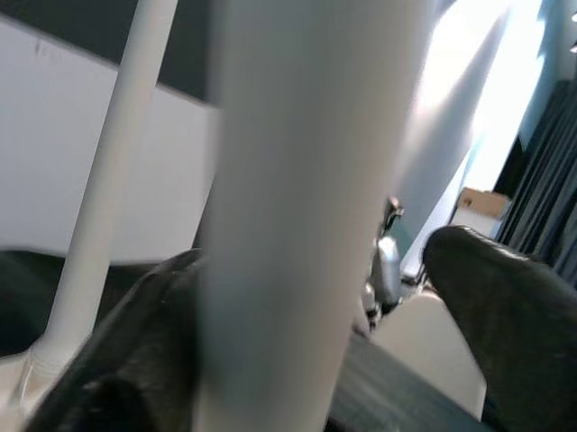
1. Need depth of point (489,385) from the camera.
7.4 cm.
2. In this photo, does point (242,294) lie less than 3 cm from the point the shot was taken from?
No.
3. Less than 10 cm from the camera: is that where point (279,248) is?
Yes.
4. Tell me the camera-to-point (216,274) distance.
6.8 cm.
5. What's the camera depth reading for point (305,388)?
7.4 cm.
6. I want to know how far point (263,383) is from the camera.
7.1 cm.
